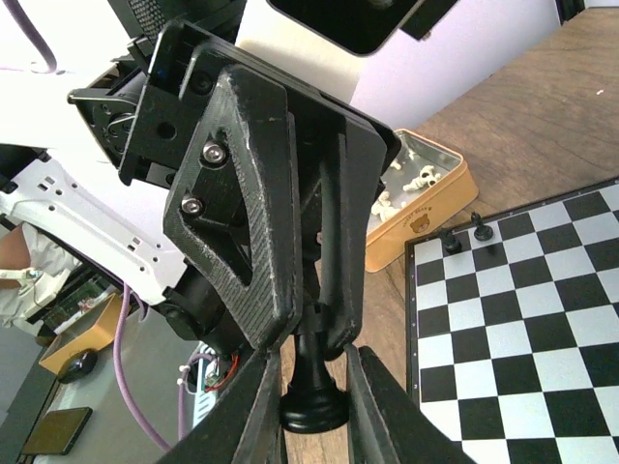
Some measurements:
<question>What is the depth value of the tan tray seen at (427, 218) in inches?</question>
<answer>19</answer>
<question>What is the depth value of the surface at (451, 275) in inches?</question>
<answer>16</answer>
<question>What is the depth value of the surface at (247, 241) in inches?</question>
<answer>5</answer>
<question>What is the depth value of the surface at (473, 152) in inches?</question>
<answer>21</answer>
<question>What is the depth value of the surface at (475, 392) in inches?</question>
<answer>12</answer>
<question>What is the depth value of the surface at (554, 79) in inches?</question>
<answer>22</answer>
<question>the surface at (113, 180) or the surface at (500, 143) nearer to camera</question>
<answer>surface at (500, 143)</answer>
